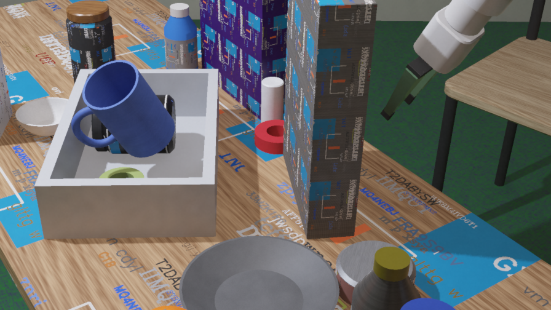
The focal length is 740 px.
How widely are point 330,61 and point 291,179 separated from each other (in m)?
0.248

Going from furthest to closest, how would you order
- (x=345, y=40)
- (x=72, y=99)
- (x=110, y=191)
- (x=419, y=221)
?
(x=72, y=99) > (x=419, y=221) > (x=110, y=191) > (x=345, y=40)

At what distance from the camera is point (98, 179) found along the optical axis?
840 millimetres

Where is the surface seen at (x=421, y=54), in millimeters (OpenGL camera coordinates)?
(172, 118, -873)

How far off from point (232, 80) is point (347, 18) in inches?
17.67

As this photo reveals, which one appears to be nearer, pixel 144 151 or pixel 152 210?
pixel 152 210

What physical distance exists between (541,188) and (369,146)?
1.285 meters

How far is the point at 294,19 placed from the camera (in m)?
0.872

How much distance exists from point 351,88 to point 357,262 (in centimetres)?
18.5

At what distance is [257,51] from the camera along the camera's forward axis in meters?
1.066

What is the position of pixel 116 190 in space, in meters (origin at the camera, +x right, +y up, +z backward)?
(-0.179, -0.040, -0.835)

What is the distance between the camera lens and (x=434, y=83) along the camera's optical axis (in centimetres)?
273.1

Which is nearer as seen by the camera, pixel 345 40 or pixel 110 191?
pixel 345 40

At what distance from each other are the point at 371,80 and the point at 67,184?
2027mm

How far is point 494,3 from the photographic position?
2.596ft

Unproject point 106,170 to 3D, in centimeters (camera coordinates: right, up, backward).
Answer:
(-22.5, -2.1, -98.5)

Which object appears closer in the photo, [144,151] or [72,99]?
[144,151]

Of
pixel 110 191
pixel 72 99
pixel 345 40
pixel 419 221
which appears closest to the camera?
pixel 345 40

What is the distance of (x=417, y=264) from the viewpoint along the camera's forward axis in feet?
2.762

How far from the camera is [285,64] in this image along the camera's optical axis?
1090mm

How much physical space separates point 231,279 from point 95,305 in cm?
14.6

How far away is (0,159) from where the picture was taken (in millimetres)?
1008

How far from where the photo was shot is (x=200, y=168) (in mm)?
994
